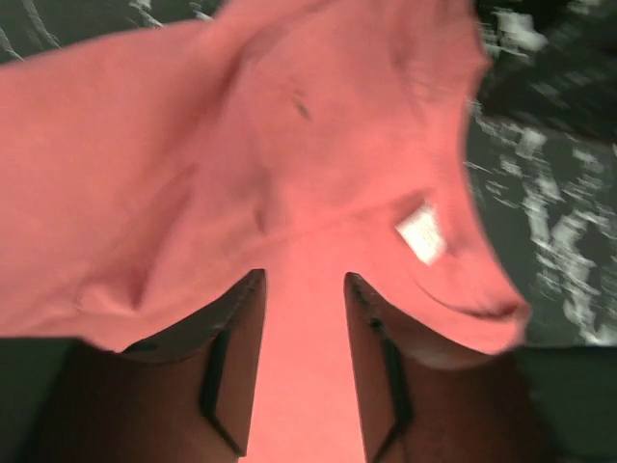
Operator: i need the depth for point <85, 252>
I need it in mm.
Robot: 183
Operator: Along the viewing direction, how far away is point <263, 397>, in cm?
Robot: 22.9
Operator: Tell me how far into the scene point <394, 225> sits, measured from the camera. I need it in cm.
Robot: 23.1
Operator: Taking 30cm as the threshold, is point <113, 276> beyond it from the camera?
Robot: no
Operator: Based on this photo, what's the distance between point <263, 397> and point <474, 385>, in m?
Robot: 0.209
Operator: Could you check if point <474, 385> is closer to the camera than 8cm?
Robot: yes
